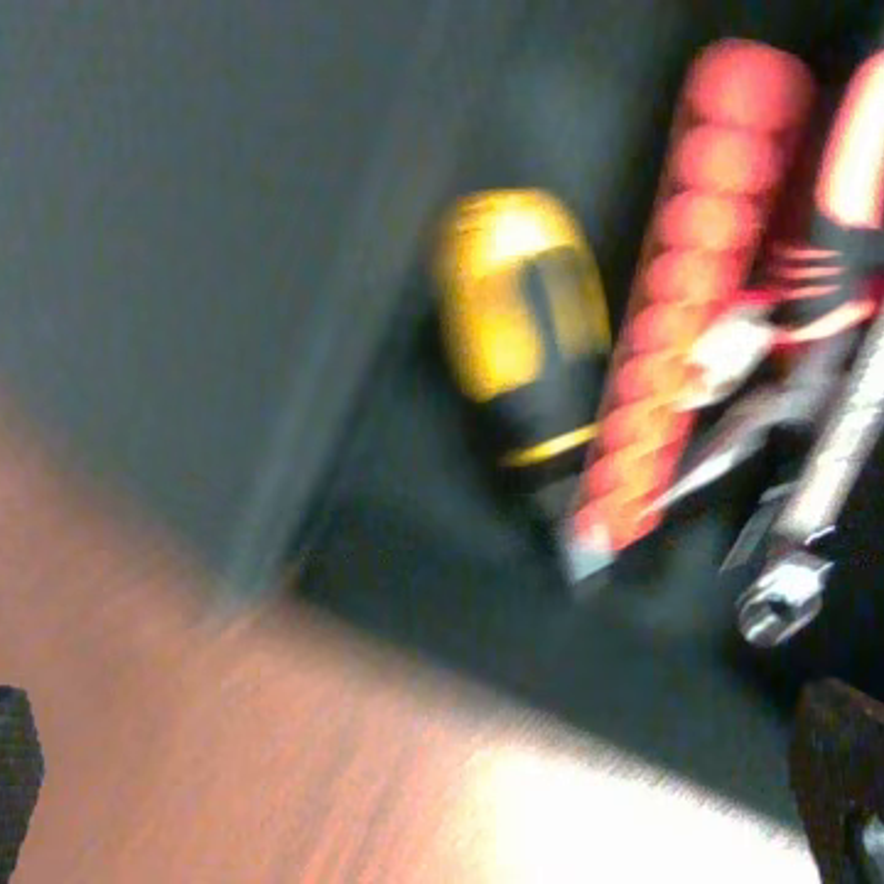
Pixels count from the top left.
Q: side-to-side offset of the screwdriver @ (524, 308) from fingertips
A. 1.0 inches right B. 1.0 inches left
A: A
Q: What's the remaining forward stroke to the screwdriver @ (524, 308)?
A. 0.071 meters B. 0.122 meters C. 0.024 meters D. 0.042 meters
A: B
